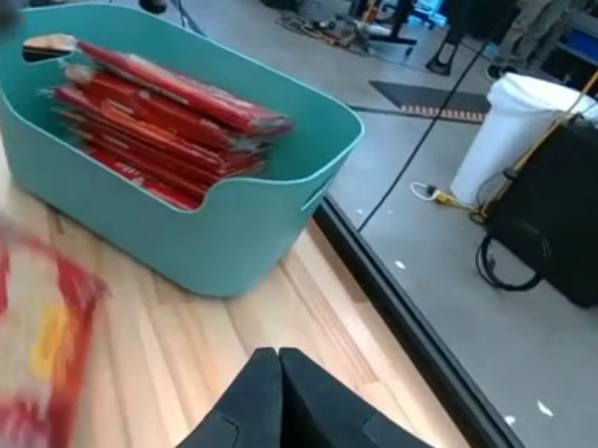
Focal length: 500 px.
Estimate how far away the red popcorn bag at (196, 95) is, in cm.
40.0
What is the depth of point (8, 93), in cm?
40.3
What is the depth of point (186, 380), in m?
0.323
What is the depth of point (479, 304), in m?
1.911
